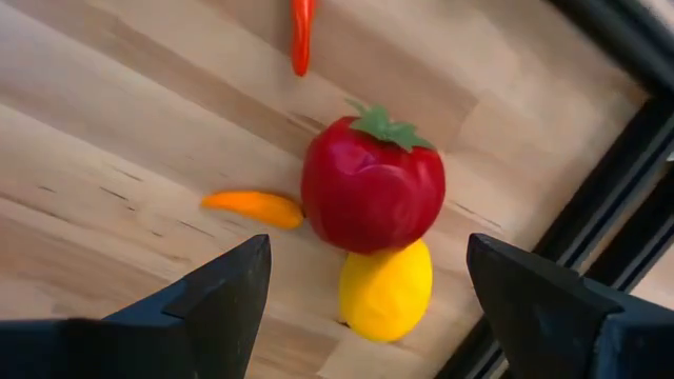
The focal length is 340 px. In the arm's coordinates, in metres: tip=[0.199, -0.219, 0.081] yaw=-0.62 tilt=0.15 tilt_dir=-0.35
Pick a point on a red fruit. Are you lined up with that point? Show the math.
Red fruit: pixel (373, 175)
Going straight down, the gripper lands at: (355, 206)
Gap right in the picture ≈ 0.007 m
Gap up in the picture ≈ 0.012 m
Picture right, in the arm's axes = (cos(yaw), sin(yaw)) = (cos(-0.62), sin(-0.62)) = (0.814, -0.581)
Picture up, in the arm's axes = (-sin(yaw), cos(yaw)) = (0.581, 0.814)
Move = gap right * picture right + gap up * picture up = 0.007 * (0.814, -0.581) + 0.012 * (0.581, 0.814) = (0.013, 0.006) m
Goal = tip + move = (0.199, -0.219) + (0.013, 0.006) = (0.212, -0.213) m
Distance to move = sqrt(0.013^2 + 0.006^2) = 0.014 m
Lined up (within 0.02 m)? 0.014 < 0.02, so yes
